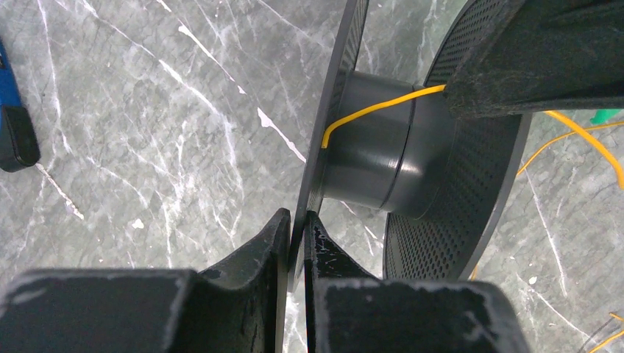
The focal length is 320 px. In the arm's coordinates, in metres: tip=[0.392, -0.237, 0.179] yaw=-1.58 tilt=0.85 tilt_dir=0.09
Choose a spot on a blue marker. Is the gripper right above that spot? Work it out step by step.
Blue marker: at (20, 154)
Where the gripper would land: (324, 189)
Offset right in the image: about -0.312 m
Offset up in the image: about 0.032 m
Image right, in the arm's axes = (cos(yaw), sin(yaw)) = (cos(-1.58), sin(-1.58)) = (-0.009, -1.000)
Image up, in the arm's axes = (-sin(yaw), cos(yaw)) = (1.000, -0.009)
Move = offset right * image right + offset up * image up = -0.312 * (-0.009, -1.000) + 0.032 * (1.000, -0.009) = (0.035, 0.312) m
Target = tip + move = (0.392, -0.237) + (0.035, 0.312) = (0.427, 0.075) m
Distance to move = sqrt(0.035^2 + 0.312^2) = 0.314 m
Lined up (within 0.02 m)? 0.314 >= 0.02, so no
